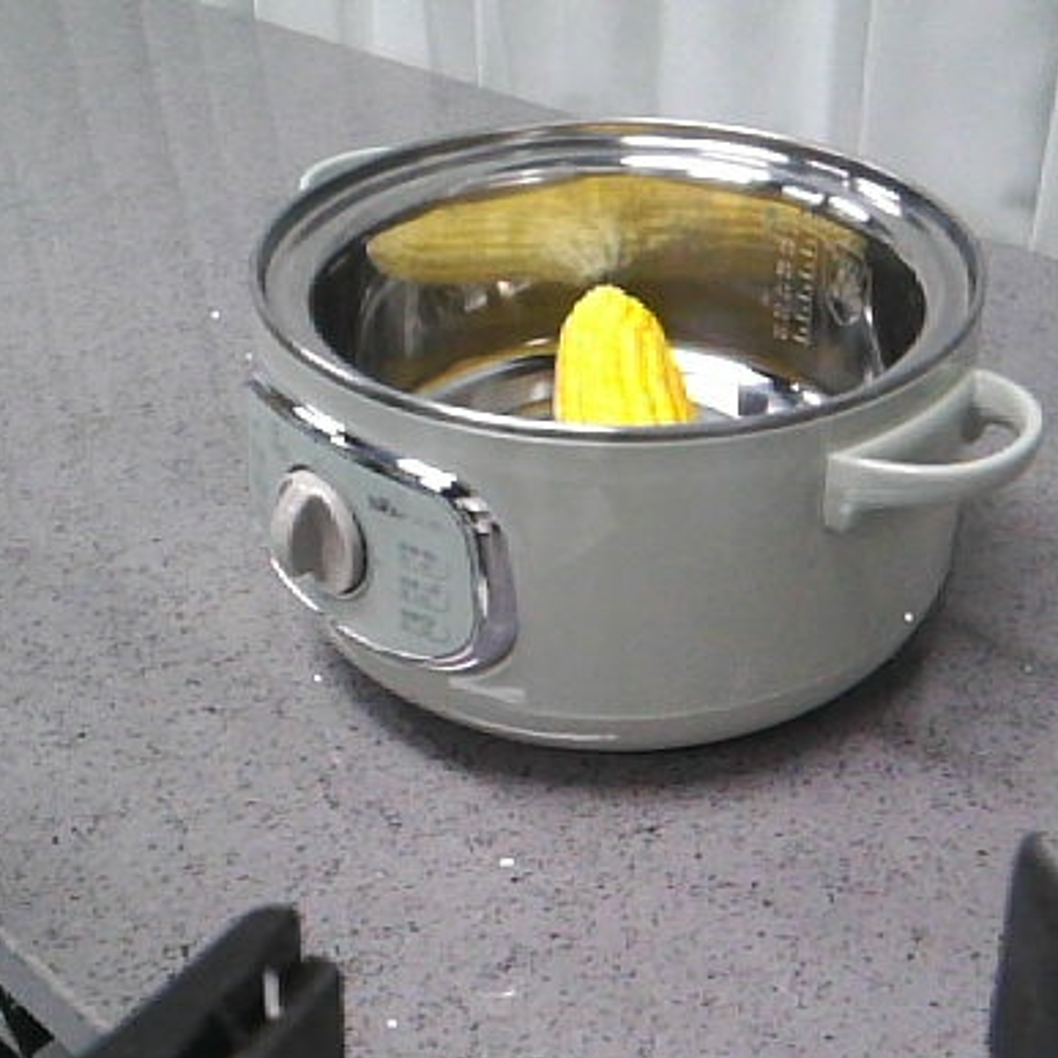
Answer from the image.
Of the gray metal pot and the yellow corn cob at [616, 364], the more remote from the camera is the yellow corn cob.
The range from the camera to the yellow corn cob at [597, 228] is 53.8cm.
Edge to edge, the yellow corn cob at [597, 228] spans 3.9cm.
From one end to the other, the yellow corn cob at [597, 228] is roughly 16.9cm.
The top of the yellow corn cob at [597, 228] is 11.5cm above the countertop.
